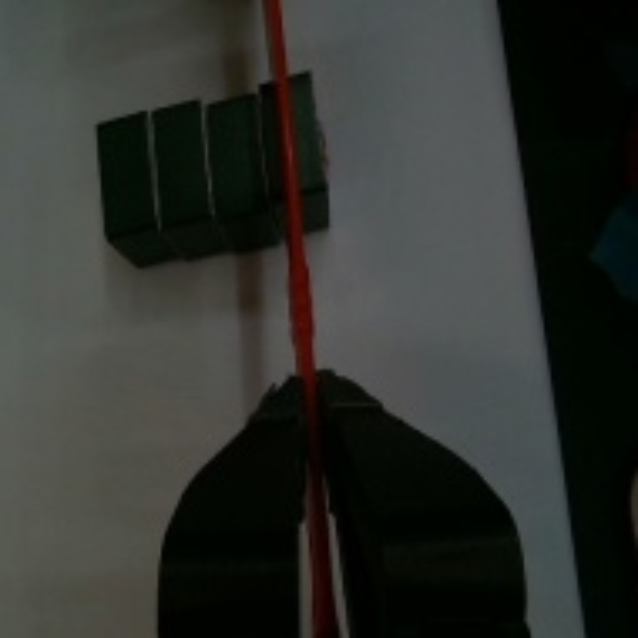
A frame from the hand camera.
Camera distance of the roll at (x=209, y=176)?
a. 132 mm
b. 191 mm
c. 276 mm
b
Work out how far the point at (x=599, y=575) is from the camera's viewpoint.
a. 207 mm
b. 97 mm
a
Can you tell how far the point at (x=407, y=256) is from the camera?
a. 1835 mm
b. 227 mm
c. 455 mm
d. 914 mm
b
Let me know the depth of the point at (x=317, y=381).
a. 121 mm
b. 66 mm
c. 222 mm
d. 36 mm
a
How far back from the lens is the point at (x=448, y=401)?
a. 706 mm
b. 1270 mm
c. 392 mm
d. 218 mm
d
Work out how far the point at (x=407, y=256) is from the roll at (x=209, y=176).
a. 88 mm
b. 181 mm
a
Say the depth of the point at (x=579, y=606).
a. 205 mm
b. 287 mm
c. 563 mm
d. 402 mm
a
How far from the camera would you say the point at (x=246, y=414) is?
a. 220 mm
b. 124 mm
a
